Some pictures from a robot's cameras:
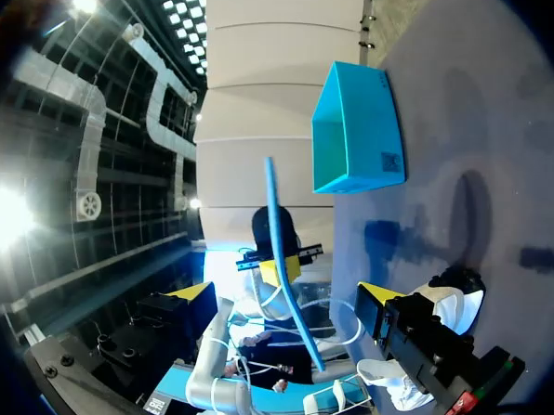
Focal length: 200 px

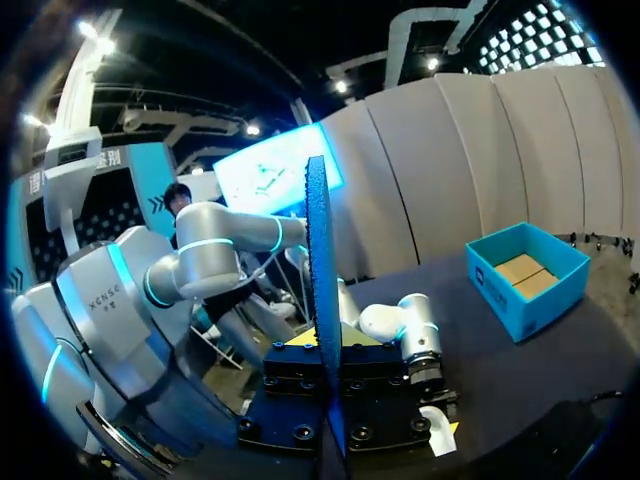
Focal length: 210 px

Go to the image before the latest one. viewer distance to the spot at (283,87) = 189 centimeters
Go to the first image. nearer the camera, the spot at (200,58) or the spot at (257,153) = the spot at (257,153)
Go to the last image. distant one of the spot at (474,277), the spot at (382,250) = the spot at (382,250)
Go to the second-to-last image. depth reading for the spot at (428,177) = 28 centimeters
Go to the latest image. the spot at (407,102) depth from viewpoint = 140 centimeters
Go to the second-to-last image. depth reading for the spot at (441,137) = 23 centimeters
